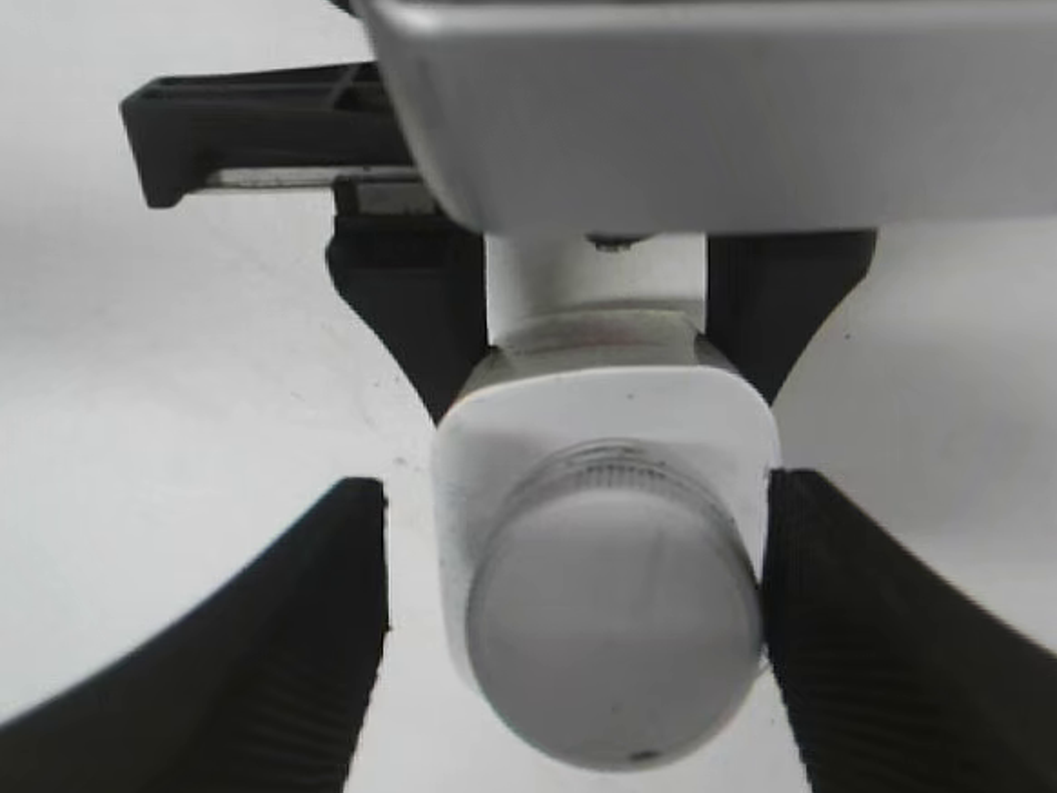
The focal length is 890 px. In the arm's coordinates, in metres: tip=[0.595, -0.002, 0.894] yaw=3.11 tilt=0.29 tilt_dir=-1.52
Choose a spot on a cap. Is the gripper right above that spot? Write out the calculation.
Cap: pixel (614, 626)
Going straight down, the gripper lands at: (576, 540)
Error right in the picture ≈ 0.005 m
Error up in the picture ≈ -0.008 m
Picture right, in the arm's axes = (cos(yaw), sin(yaw)) = (cos(3.11), sin(3.11)) = (-1.000, 0.032)
Picture up, in the arm's axes = (-sin(yaw), cos(yaw)) = (-0.032, -1.000)
Move = error right × picture right + error up × picture up = 0.005 × (-1.000, 0.032) + (-0.008) × (-0.032, -1.000) = (-0.005, 0.008) m
Target = tip + move = (0.595, -0.002) + (-0.005, 0.008) = (0.590, 0.006) m
Length of the move = √((-0.005)² + 0.008²) = 0.009 m
Lined up (within 0.02 m)? 0.009 < 0.02, so yes
